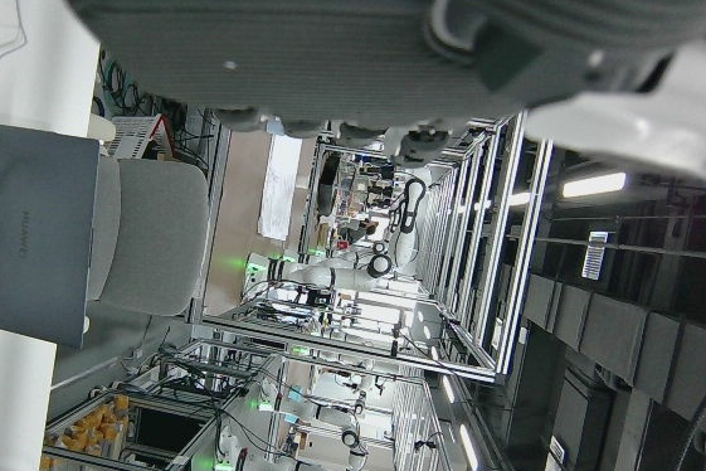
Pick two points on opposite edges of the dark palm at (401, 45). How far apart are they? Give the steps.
Real size ≈ 8.9 cm
Edges: (102, 45), (681, 45)
Size in pixels = 681 - 102 = 579 px
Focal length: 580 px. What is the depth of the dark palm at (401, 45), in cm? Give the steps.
Distance = focal length · real size / size in pixels = 580 · 8.9 / 579 = 8.9 cm
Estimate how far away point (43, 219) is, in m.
0.871
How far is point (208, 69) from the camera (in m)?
0.104
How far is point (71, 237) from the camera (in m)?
0.868
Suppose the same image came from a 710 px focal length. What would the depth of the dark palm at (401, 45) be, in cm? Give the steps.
Distance = focal length · real size / size in pixels = 710 · 8.9 / 579 = 10.9 cm
